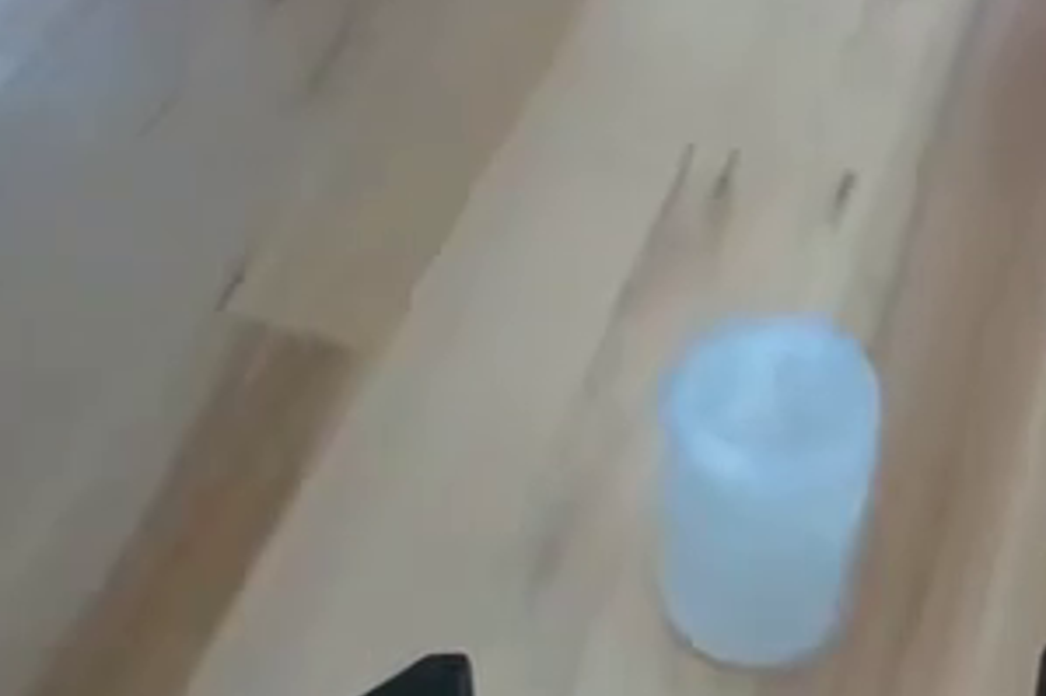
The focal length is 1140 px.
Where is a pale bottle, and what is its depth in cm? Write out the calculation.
Location: (764, 491)
Opposite edges: (659, 493), (869, 493)
Apparent size = 869 - 659 = 210 px
Physical size ≈ 3.0 cm
Depth = focal length · physical size / apparent size = 1140 · 3.0 / 210 = 16.3 cm
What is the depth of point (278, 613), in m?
0.211
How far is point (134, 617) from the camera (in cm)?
21.2
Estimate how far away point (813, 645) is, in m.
0.200
